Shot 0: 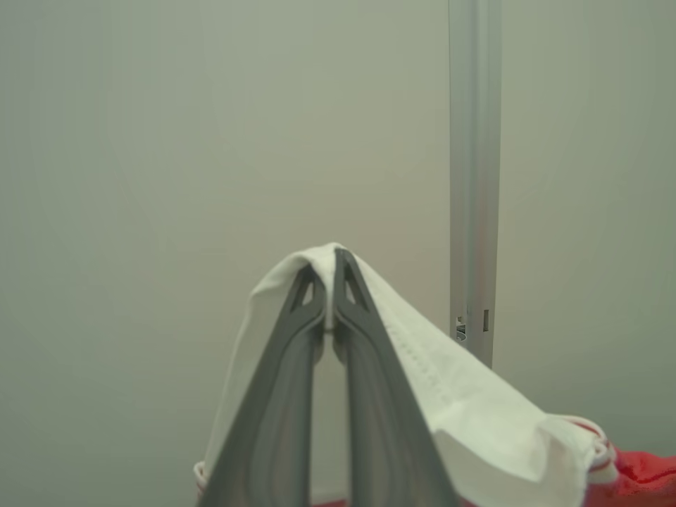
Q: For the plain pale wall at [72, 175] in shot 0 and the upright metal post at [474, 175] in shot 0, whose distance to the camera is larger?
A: the upright metal post
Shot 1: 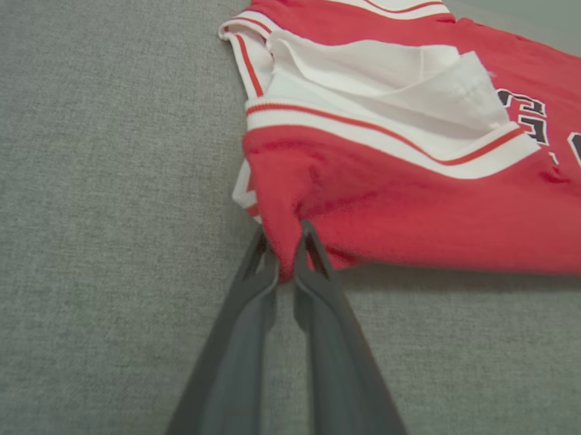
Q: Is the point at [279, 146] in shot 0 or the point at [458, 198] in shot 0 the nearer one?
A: the point at [279, 146] in shot 0
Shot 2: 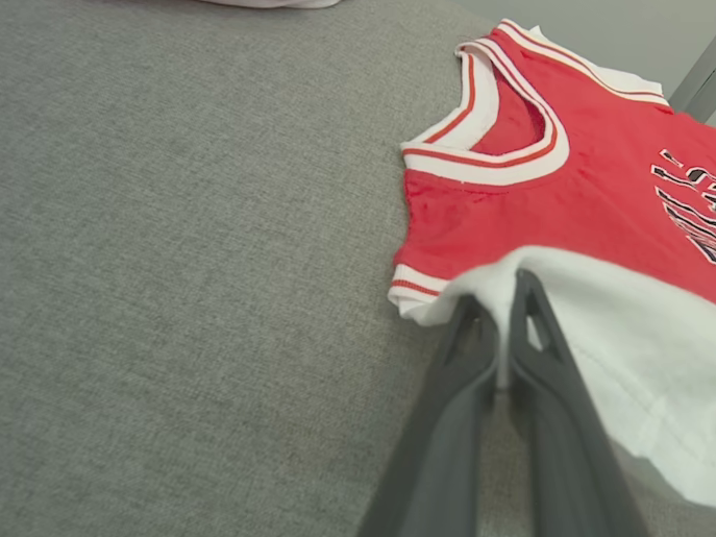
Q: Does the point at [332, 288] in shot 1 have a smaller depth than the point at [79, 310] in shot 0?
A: yes
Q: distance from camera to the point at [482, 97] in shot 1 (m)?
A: 0.165 metres
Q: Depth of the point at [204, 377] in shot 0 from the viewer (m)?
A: 0.417 metres
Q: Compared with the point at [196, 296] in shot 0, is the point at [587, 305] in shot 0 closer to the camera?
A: no
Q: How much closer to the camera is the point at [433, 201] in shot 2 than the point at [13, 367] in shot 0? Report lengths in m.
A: 0.128 metres
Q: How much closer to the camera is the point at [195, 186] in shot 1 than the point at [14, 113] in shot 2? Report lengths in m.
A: 0.078 metres
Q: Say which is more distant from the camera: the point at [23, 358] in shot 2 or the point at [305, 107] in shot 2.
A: the point at [305, 107] in shot 2
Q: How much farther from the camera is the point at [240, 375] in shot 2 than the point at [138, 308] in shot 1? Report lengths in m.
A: 0.061 metres
